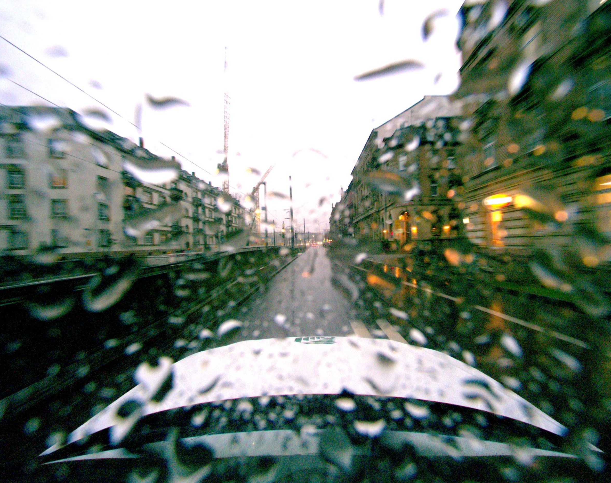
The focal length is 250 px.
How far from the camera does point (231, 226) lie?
247ft

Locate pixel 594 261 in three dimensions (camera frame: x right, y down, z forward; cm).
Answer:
(1092, 74, 921)

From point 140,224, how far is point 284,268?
31.4m

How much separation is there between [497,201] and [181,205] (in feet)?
160

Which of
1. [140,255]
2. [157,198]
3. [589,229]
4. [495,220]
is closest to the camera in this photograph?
[589,229]

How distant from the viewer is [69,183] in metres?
27.6

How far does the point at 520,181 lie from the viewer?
40.3 feet

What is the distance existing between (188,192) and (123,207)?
1810cm

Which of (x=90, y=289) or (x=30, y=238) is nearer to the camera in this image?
(x=90, y=289)

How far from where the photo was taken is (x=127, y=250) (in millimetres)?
31634

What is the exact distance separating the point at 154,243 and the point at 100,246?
1136 centimetres

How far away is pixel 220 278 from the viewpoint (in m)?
6.78

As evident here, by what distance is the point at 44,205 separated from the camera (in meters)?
27.3

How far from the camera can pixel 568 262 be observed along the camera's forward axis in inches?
392

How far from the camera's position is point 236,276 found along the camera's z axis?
8449mm

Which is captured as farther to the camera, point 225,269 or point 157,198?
point 157,198

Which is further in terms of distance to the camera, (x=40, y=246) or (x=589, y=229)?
(x=40, y=246)

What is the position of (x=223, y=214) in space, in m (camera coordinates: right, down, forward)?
(-22.53, -7.21, 69.70)

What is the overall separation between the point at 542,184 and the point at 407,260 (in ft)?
25.5

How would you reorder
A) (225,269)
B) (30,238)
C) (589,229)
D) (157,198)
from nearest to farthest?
(225,269) < (589,229) < (30,238) < (157,198)

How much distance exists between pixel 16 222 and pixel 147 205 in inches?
540

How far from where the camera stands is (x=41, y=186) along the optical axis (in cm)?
2728

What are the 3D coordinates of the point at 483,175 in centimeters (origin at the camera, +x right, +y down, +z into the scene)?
(1085, -398, 1501)
